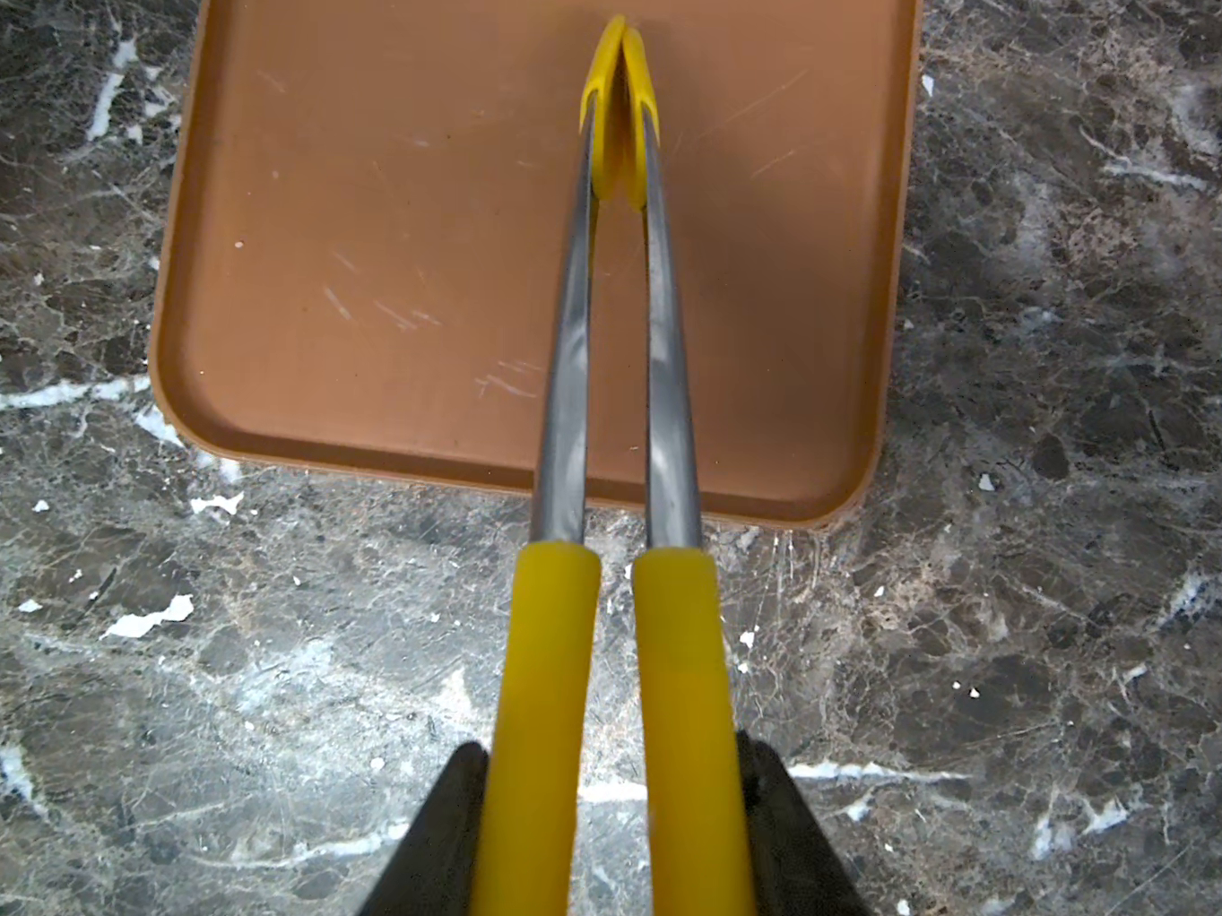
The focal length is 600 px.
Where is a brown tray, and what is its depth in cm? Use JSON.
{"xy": [401, 16], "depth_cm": 23.3}
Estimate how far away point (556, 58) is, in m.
0.237
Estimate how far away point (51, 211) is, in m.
0.224
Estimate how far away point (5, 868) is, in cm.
21.3
